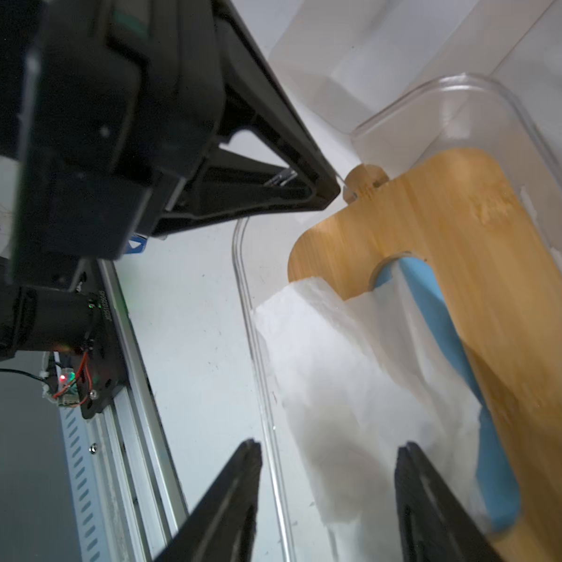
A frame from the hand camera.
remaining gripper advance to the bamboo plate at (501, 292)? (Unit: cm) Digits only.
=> 4.1
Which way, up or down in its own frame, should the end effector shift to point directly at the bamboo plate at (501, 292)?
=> up
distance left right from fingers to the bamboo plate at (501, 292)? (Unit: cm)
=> right by 6.7
